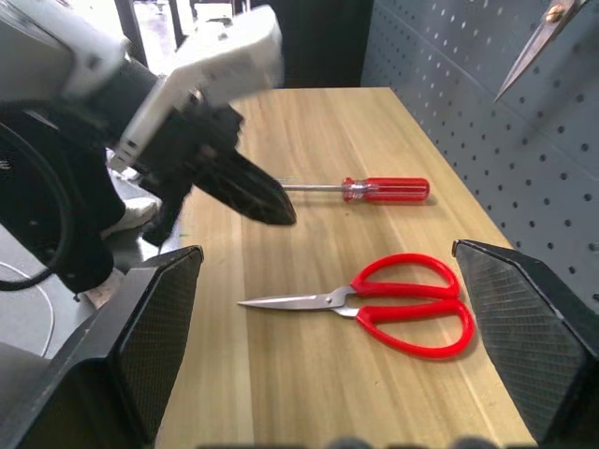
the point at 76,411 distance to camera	58 millimeters
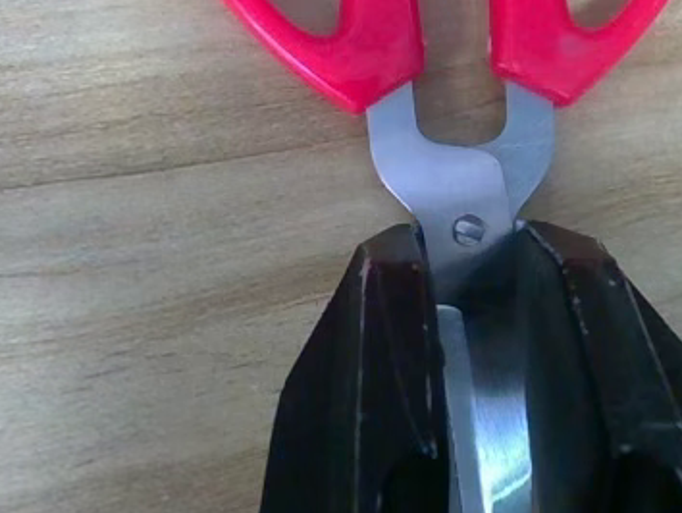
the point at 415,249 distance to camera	91 millimeters
